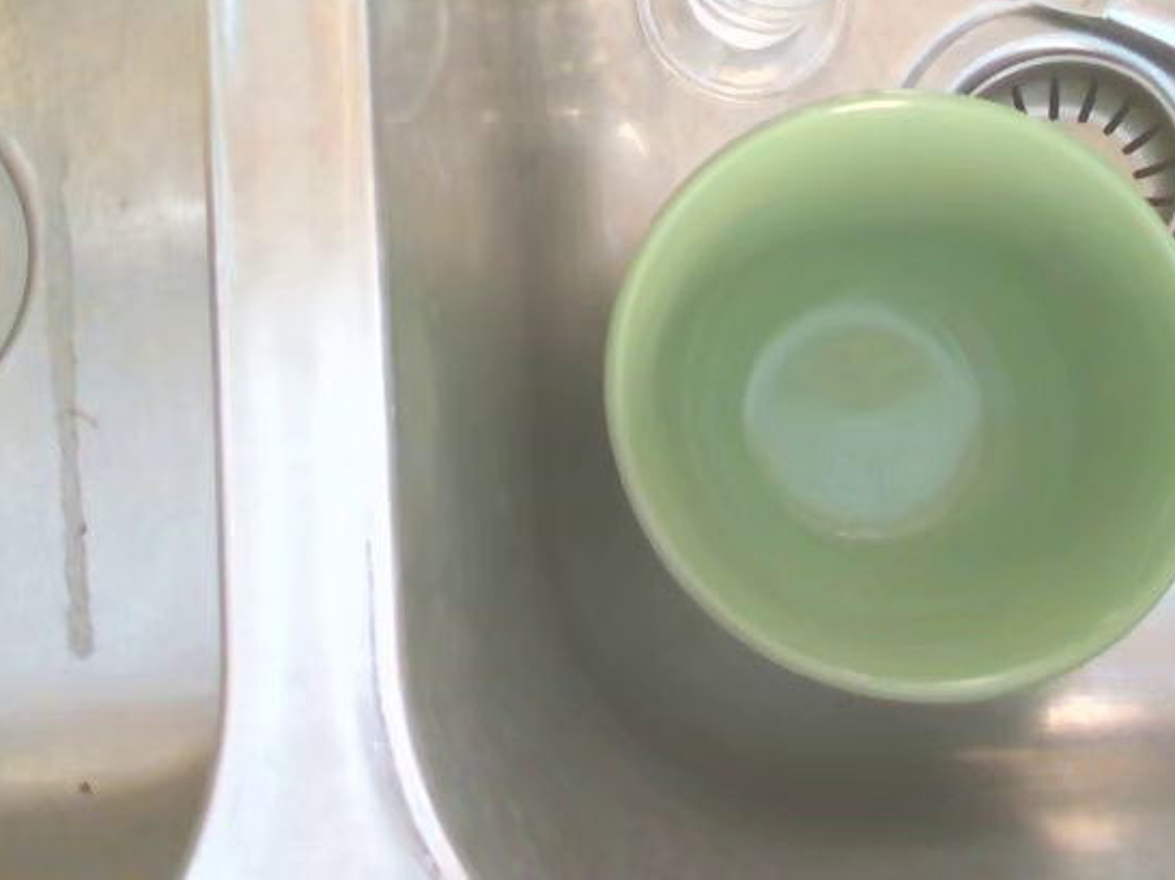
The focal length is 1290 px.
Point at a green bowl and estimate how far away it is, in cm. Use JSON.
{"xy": [909, 386], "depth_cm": 40.4}
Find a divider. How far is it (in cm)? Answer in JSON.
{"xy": [287, 386], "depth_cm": 21.7}
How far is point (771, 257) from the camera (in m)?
0.374
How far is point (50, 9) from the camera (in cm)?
43.6
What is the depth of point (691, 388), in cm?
37.0
